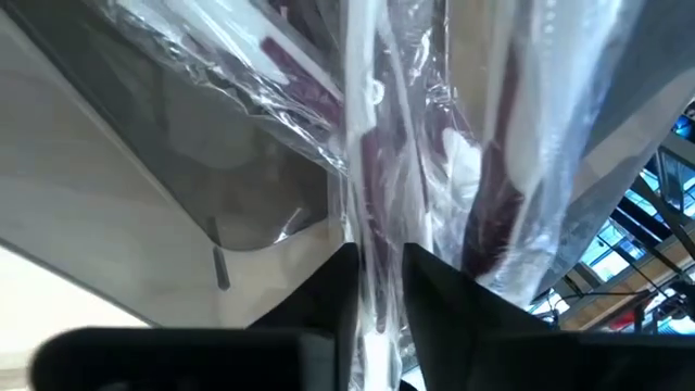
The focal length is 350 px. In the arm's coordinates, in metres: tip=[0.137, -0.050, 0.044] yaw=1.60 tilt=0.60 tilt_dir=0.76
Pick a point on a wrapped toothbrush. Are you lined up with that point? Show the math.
Wrapped toothbrush: pixel (364, 196)
Where the gripper would land if it went straight down: (379, 251)
Offset right in the image ≈ 0.000 m
Offset up in the image ≈ 0.013 m
Image right, in the arm's axes = (cos(yaw), sin(yaw)) = (cos(1.60), sin(1.60)) = (-0.029, 1.000)
Image up, in the arm's axes = (-sin(yaw), cos(yaw)) = (-1.000, -0.029)
Move = offset right * image right + offset up * image up = 0.000 * (-0.029, 1.000) + 0.013 * (-1.000, -0.029) = (-0.013, 0.000) m
New position = tip + move = (0.137, -0.050) + (-0.013, 0.000) = (0.124, -0.050) m
Length of the move = sqrt((-0.013)^2 + 0.000^2) = 0.013 m
Lined up (within 0.02 m)? 0.013 < 0.02, so yes
